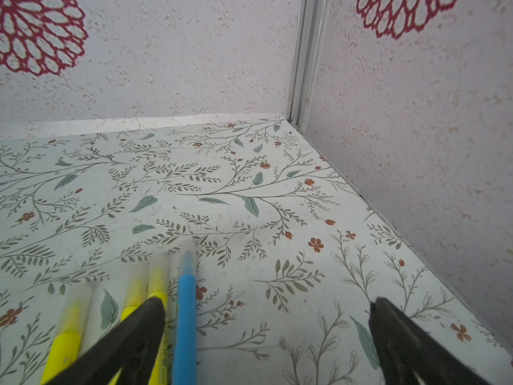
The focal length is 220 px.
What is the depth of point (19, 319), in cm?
16.6
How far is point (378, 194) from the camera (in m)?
0.353
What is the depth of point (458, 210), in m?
0.249
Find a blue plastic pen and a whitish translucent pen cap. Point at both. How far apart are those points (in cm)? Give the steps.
Blue plastic pen: pixel (184, 364), depth ≈ 14.4 cm
Whitish translucent pen cap: pixel (72, 318), depth ≈ 16.1 cm
Gap in the image plane ≈ 9.2 cm
Depth gap = 16.1 - 14.4 = 1.7 cm
Straight-line distance = √(gap in the image plane² + depth gap²) = √(9.2² + 1.7²) = 9.4 cm
